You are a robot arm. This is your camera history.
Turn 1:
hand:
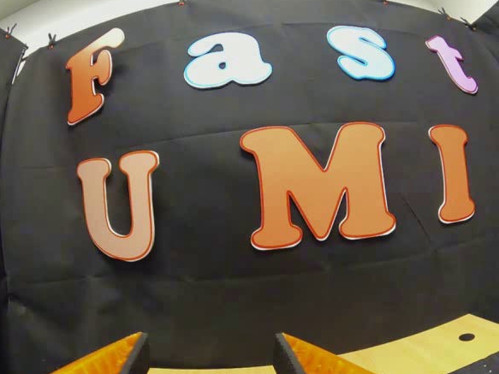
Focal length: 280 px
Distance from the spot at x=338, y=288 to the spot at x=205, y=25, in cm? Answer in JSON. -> {"estimate_cm": 101.2}
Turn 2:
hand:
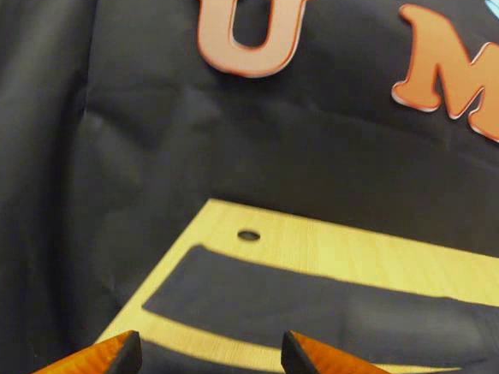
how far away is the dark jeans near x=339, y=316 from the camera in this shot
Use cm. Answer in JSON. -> {"estimate_cm": 42.2}
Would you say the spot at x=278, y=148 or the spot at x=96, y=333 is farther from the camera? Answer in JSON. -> {"estimate": "spot at x=96, y=333"}
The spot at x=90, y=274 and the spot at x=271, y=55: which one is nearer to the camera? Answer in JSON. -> {"estimate": "spot at x=271, y=55"}
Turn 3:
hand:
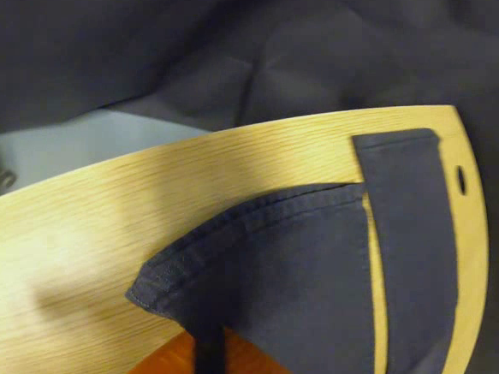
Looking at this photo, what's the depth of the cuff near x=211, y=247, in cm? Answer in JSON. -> {"estimate_cm": 15.5}
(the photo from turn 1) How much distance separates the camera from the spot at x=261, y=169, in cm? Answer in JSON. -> {"estimate_cm": 66.2}
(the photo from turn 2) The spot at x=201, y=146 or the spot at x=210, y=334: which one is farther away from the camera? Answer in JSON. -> {"estimate": "spot at x=201, y=146"}
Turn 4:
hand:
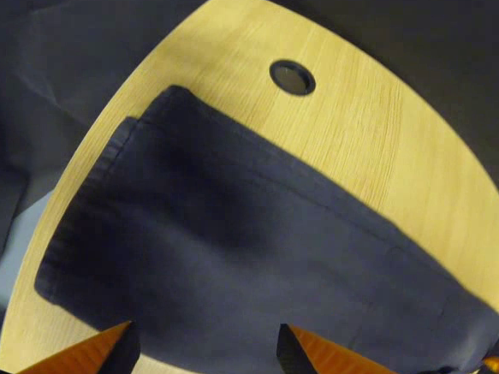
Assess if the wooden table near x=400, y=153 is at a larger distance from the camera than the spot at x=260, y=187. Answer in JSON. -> {"estimate": true}
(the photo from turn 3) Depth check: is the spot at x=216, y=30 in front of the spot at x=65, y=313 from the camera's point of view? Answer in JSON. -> {"estimate": false}
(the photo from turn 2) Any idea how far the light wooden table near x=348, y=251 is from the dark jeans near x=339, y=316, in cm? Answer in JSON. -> {"estimate_cm": 25.3}
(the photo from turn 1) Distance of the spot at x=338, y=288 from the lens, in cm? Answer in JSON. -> {"estimate_cm": 65.9}
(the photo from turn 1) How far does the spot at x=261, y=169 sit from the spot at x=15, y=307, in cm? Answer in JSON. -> {"estimate_cm": 88.7}
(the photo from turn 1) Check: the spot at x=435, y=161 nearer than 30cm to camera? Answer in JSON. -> {"estimate": false}
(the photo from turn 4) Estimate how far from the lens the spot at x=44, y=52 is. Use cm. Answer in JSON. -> {"estimate_cm": 35.8}
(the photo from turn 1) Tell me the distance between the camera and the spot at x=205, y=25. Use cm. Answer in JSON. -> {"estimate_cm": 77.9}
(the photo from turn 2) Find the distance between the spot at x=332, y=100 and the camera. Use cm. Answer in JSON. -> {"estimate_cm": 59.1}
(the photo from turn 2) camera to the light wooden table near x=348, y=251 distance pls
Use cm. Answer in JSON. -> {"estimate_cm": 64.8}
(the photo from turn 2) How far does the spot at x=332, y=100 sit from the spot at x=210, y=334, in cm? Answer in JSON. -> {"estimate_cm": 59.1}
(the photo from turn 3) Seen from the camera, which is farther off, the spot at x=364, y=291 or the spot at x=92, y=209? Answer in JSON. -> {"estimate": "spot at x=364, y=291"}
